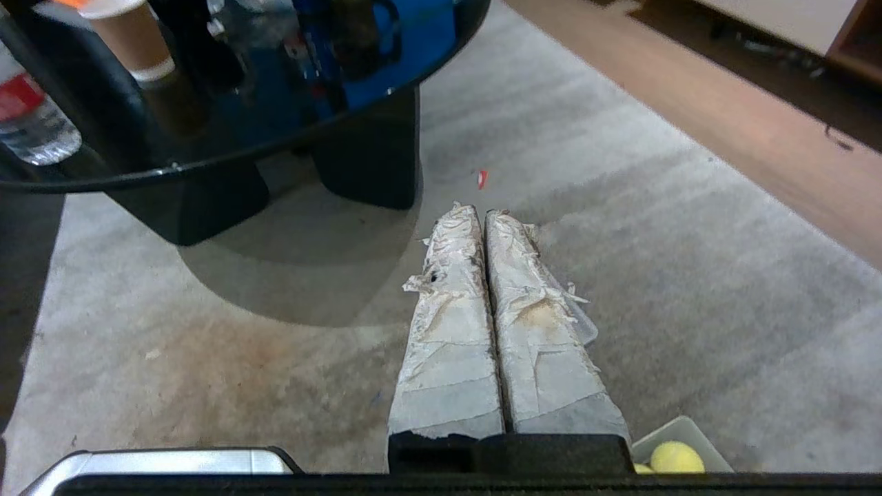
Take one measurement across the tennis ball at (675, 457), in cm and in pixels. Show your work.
Real size: about 6.2 cm
Endpoints: (651, 457), (700, 457)
Size in pixels = 700 - 651 = 49 px
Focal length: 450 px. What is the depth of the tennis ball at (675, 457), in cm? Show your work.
Depth = focal length * real size / size in pixels = 450 * 6.2 / 49 = 56.9 cm
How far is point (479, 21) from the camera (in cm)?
67.0
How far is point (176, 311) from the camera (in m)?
0.911
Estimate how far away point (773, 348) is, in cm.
74.4
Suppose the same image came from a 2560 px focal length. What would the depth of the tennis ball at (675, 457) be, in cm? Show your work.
Depth = focal length * real size / size in pixels = 2560 * 6.2 / 49 = 323.9 cm
